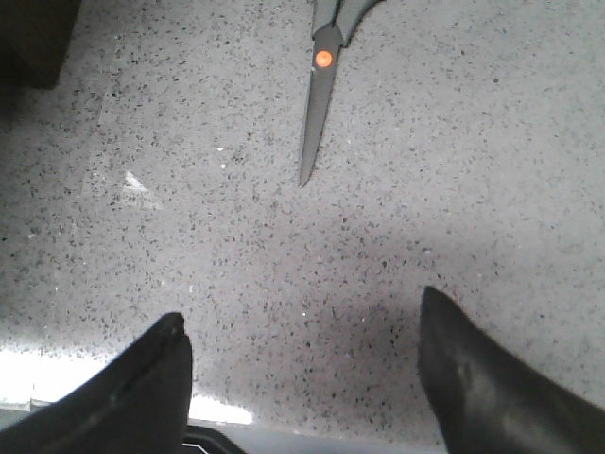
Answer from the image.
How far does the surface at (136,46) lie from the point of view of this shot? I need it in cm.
It's 28.4 cm away.

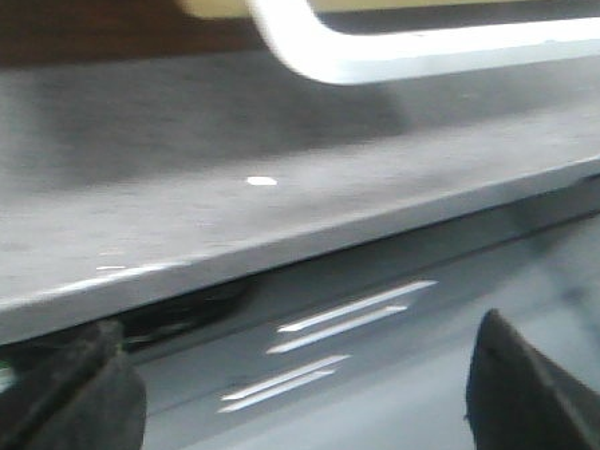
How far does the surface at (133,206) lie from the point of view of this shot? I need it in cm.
It's 29.2 cm away.

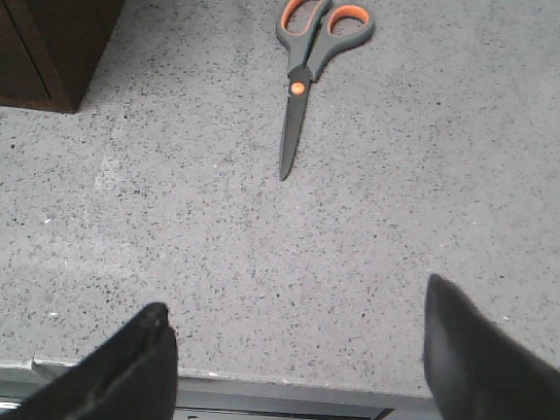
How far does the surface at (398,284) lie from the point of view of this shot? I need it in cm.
It's 30.6 cm away.

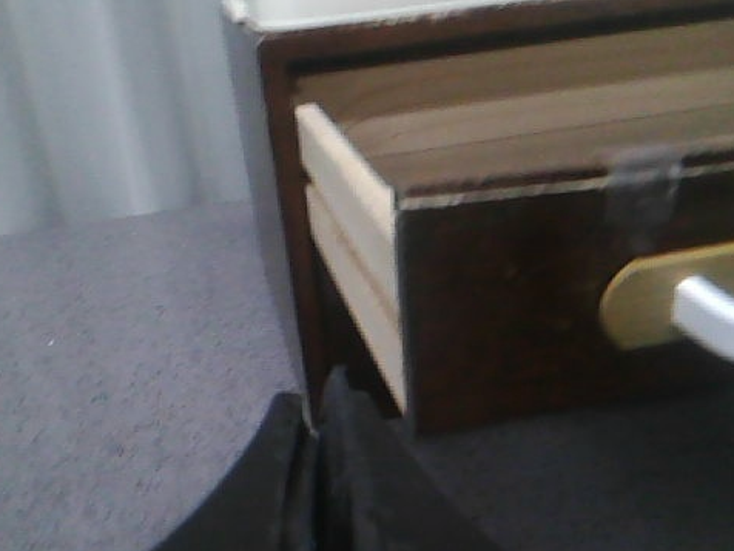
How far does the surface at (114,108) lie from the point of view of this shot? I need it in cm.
It's 74.4 cm away.

